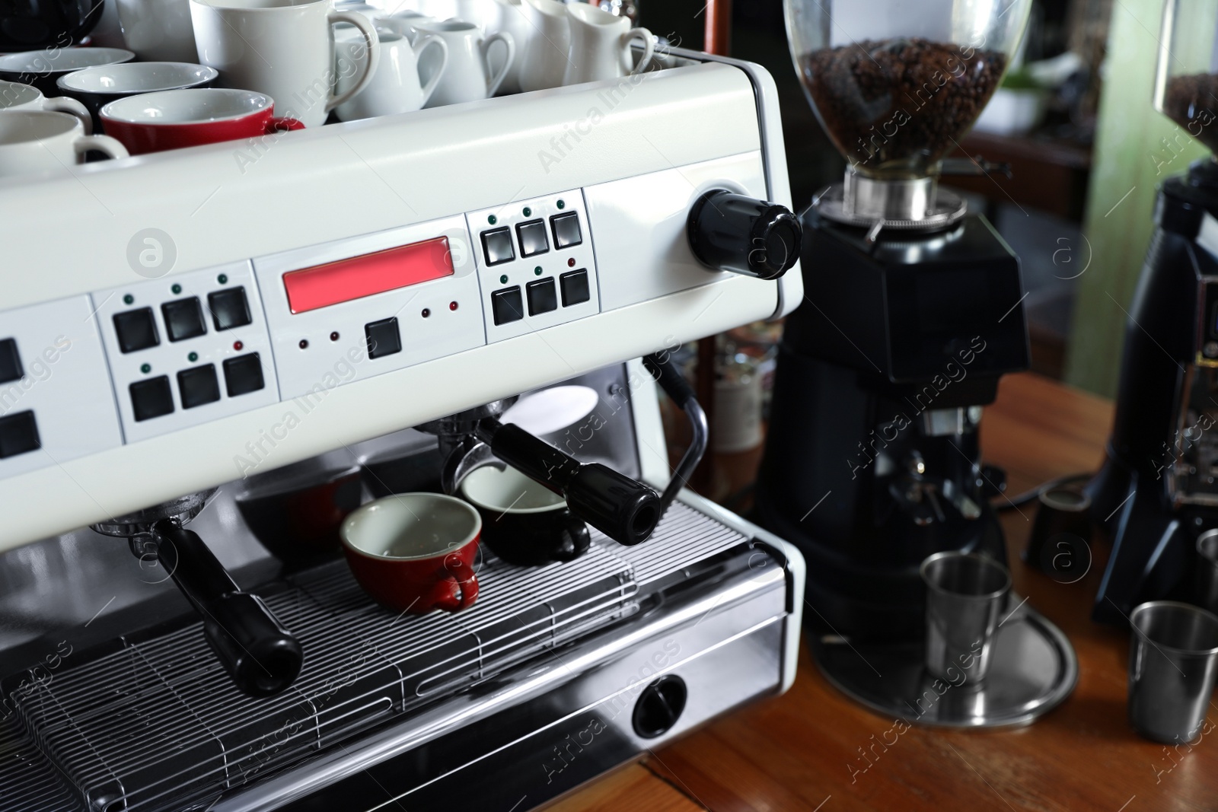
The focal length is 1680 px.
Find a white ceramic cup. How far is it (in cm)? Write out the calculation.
Position in the image: (389, 75)
Endpoints: (335, 109), (447, 49)
Span in the image = √((447 - 335)² + (109 - 49)²) = 127 px
Physical span ≈ 8.0 cm
Distance from the camera = focal length × physical span / span in the image = 1680 × 8.0 / 127 = 105.8 cm
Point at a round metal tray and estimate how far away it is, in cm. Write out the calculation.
Position in the image: (965, 702)
Endpoints: (826, 678), (1077, 673)
Span in the image = √((1077 - 826)² + (678 - 673)²) = 251 px
Physical span ≈ 19.9 cm
Distance from the camera = focal length × physical span / span in the image = 1680 × 19.9 / 251 = 133.2 cm
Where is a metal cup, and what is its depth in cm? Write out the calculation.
Position in the image: (962, 612)
Endpoints: (954, 682), (968, 553)
Span in the image = √((968 - 954)² + (682 - 553)²) = 130 px
Physical span ≈ 10.1 cm
Distance from the camera = focal length × physical span / span in the image = 1680 × 10.1 / 130 = 130.5 cm
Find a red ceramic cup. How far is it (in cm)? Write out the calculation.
Position in the image: (192, 117)
Endpoints: (101, 122), (298, 122)
Span in the image = 298 - 101 = 197 px
Physical span ≈ 11.5 cm
Distance from the camera = focal length × physical span / span in the image = 1680 × 11.5 / 197 = 98.1 cm
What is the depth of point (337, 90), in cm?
105.4
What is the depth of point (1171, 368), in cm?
141.7
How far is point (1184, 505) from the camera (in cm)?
140.5
